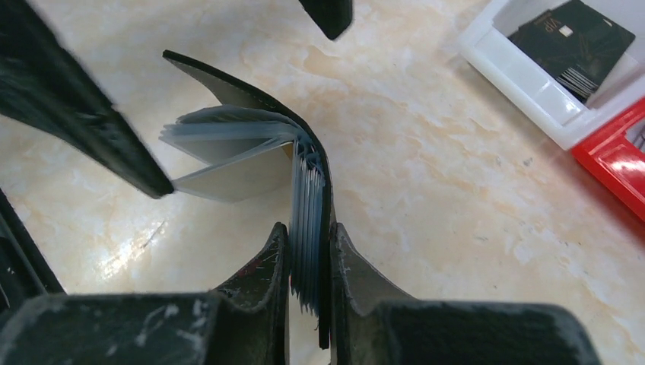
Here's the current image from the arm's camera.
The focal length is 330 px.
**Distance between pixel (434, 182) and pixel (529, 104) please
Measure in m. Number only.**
0.092

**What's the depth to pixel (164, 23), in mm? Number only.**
284

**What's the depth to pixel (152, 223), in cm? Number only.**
21.9

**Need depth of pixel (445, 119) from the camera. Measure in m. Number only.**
0.272

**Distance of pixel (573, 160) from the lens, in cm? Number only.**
26.9

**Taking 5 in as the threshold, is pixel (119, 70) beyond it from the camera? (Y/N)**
Y

